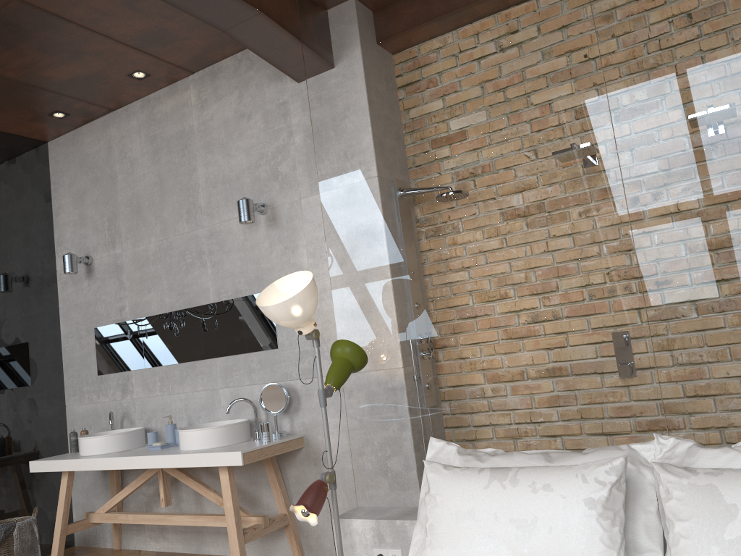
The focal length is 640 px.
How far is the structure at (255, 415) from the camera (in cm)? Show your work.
Opposite edges: (226, 407), (257, 424)
Physical size ≈ 22.3 cm
Size in the image = √((257 - 226)² + (424 - 407)²) = 35 px
Distance from the camera = focal length × physical size / size in the image = 640 × 22.3 / 35 = 407.8 cm
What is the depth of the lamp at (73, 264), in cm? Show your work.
Opposite edges: (62, 262), (92, 262)
Physical size ≈ 23.2 cm
Size in the image = 92 - 62 = 30 px
Distance from the camera = focal length × physical size / size in the image = 640 × 23.2 / 30 = 494.9 cm
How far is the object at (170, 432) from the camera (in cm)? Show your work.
Opposite edges: (169, 415), (172, 446)
Physical size ≈ 21.3 cm
Size in the image = √((172 - 169)² + (446 - 415)²) = 31 px
Distance from the camera = focal length × physical size / size in the image = 640 × 21.3 / 31 = 439.7 cm
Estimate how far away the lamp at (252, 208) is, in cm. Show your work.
Opposite edges: (237, 209), (267, 209)
Physical size ≈ 19.1 cm
Size in the image = 267 - 237 = 30 px
Distance from the camera = focal length × physical size / size in the image = 640 × 19.1 / 30 = 407.5 cm
